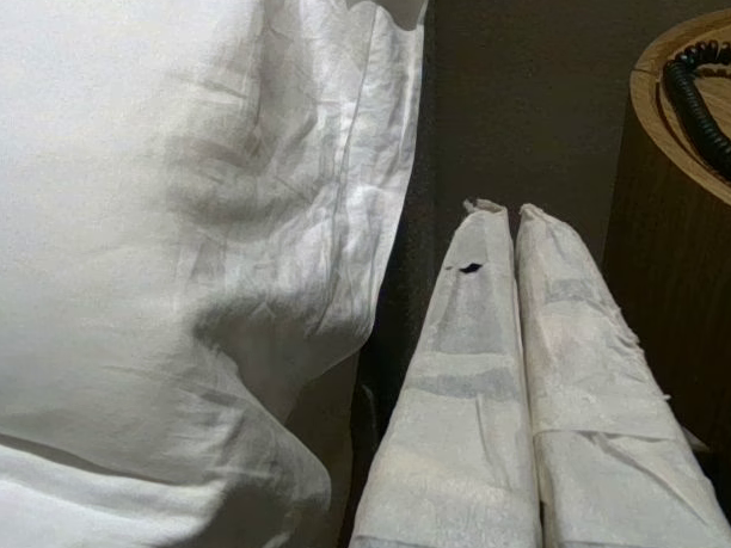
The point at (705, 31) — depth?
548 millimetres.

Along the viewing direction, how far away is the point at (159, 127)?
326 millimetres.

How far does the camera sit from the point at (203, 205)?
322 millimetres.

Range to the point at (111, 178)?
306 millimetres.

